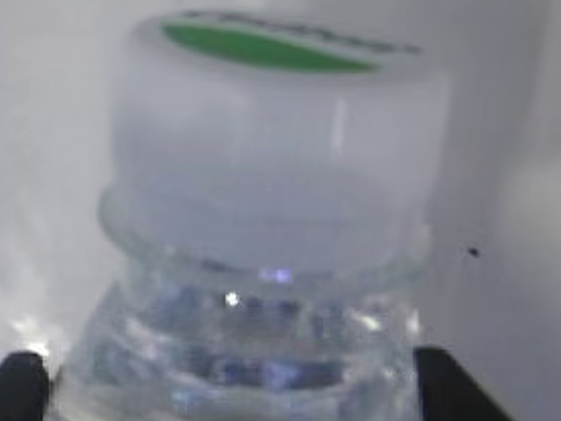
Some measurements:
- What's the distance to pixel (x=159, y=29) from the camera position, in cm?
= 12.6
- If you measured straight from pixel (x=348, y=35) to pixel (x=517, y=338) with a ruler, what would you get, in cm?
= 4.7
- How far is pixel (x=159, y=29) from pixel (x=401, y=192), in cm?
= 3.7
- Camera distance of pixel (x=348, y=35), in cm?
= 12.4
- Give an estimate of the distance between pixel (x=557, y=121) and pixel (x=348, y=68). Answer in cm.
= 2.7
